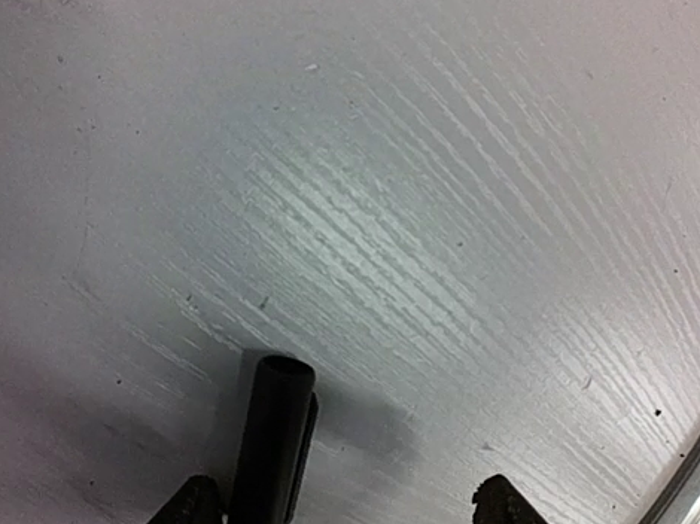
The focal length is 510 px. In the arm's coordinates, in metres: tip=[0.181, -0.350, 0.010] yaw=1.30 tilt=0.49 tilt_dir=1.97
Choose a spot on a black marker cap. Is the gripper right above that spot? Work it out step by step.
Black marker cap: pixel (271, 451)
Where the gripper would land: (335, 469)
Gap right in the picture ≈ -0.015 m
Gap up in the picture ≈ 0.013 m
Picture right, in the arm's axes = (cos(yaw), sin(yaw)) = (cos(1.30), sin(1.30)) = (0.267, 0.964)
Picture up, in the arm's axes = (-sin(yaw), cos(yaw)) = (-0.964, 0.267)
Move = gap right × picture right + gap up × picture up = -0.015 × (0.267, 0.964) + 0.013 × (-0.964, 0.267) = (-0.017, -0.011) m
Target = tip + move = (0.181, -0.350) + (-0.017, -0.011) = (0.164, -0.361) m
Length of the move = √((-0.017)² + (-0.011)²) = 0.02025 m
Lined up (within 0.02 m)? 0.02025 ≥ 0.02, so no
